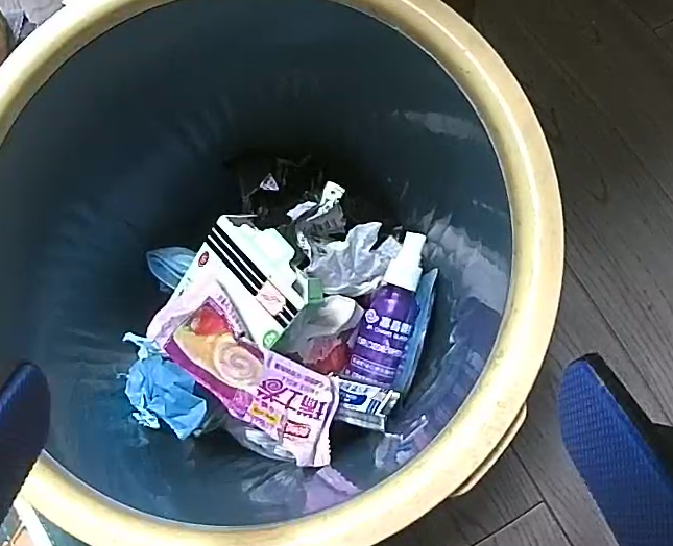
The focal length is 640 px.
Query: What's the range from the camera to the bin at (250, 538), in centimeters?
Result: 21.2 cm.
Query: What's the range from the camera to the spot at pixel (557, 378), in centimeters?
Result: 47.4 cm.
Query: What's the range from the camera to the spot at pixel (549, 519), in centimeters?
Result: 44.3 cm.
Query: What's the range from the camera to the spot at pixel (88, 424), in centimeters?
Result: 28.8 cm.
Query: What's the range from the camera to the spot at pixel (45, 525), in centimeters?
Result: 23.6 cm.
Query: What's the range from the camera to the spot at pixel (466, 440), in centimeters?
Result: 21.2 cm.
